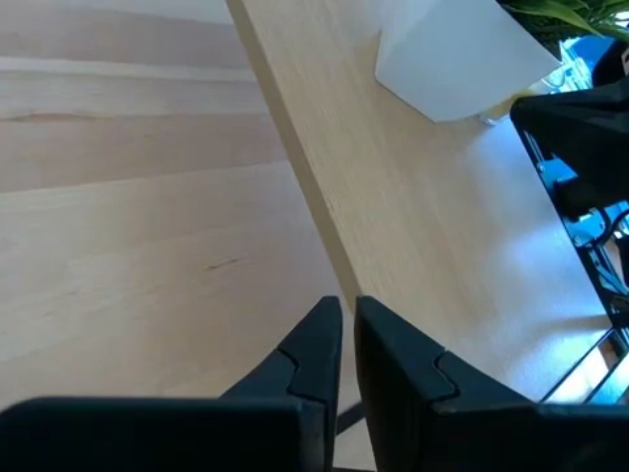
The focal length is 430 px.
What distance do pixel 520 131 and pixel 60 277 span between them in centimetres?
31.8

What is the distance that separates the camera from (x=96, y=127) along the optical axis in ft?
0.94

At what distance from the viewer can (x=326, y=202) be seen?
0.18 m

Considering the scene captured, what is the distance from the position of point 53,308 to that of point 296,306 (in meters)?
0.16

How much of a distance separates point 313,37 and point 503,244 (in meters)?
0.15

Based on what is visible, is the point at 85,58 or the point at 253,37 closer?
the point at 253,37

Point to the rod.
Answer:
[343, 416]

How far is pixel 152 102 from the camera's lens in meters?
0.32

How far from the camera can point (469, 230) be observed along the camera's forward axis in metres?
0.23

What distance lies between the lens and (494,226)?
0.24 m

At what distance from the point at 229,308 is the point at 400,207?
0.15m

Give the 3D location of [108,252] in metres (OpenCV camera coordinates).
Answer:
(-0.130, 0.010, 0.263)

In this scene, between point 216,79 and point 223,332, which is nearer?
point 223,332

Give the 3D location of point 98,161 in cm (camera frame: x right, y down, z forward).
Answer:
(-14.3, -4.9, 27.8)

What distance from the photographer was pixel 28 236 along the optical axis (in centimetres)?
24.0

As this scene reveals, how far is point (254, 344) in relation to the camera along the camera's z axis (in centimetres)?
29.6

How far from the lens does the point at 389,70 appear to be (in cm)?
22.4

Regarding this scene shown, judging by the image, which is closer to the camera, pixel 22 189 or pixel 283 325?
pixel 22 189
